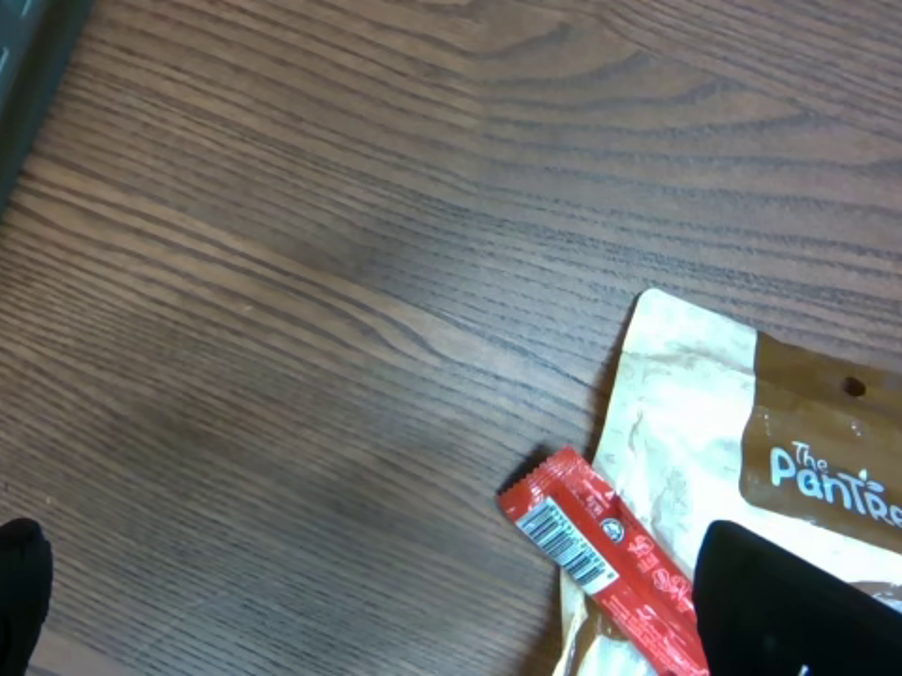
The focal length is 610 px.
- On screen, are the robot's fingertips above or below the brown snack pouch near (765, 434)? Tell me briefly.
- In the image, the robot's fingertips are below the brown snack pouch near (765, 434).
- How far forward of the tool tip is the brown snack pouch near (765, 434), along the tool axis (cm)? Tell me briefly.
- Looks like 9.6 cm.
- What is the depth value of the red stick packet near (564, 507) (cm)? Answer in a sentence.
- It's 20.5 cm away.
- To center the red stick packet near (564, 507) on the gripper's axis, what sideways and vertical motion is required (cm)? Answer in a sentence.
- Go 6.8 cm right and 6.9 cm down.
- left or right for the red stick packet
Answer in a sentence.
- I'd say right.
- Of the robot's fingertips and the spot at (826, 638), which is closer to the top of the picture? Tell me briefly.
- The robot's fingertips are nearer the top of the picture than the spot at (826, 638).
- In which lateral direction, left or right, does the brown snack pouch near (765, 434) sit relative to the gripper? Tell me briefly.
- Right, no doubt.
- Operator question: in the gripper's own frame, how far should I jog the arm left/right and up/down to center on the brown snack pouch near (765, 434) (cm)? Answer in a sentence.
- You'd move 13.3 cm right and 4.4 cm down.
